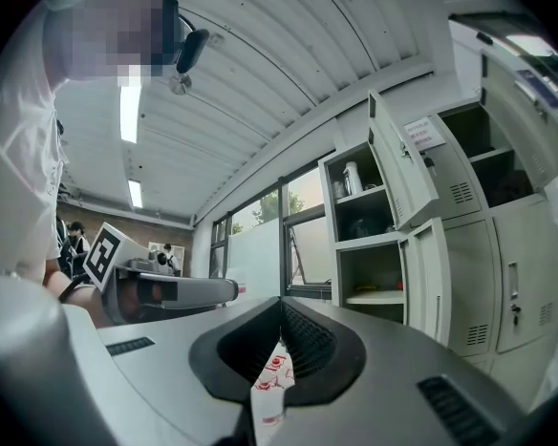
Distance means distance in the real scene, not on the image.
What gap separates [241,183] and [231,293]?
8.018ft

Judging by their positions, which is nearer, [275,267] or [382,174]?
[382,174]

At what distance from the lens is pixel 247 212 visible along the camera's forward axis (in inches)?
109.38

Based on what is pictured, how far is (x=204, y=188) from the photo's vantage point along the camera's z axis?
2794 millimetres

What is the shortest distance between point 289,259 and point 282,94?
6.032 ft

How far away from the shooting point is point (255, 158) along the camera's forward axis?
6.536 feet

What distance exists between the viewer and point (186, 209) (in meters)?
3.682

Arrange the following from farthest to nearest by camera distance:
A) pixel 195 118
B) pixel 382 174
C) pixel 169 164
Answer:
pixel 169 164 → pixel 195 118 → pixel 382 174

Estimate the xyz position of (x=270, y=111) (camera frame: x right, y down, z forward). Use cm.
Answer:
(-9.5, -124.0, 137.3)

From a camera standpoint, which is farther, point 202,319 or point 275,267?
point 275,267

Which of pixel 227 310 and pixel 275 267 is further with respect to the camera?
pixel 275 267

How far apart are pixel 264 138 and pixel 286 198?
86.0cm

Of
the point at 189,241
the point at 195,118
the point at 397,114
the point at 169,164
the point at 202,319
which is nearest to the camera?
the point at 202,319

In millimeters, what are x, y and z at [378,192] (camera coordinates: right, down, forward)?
(432, -135, 545)

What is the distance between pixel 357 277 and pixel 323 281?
0.768 meters

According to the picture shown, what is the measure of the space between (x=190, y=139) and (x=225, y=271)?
2.512m

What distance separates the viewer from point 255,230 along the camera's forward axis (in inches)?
95.75

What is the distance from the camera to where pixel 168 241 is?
11.883ft

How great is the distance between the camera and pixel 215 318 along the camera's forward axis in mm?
66

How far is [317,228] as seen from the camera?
1614 millimetres

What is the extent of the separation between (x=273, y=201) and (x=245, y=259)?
1.141 metres

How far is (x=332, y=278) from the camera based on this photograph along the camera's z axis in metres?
0.551

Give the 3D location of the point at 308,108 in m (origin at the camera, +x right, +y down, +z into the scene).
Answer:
(0.314, -1.265, 1.335)
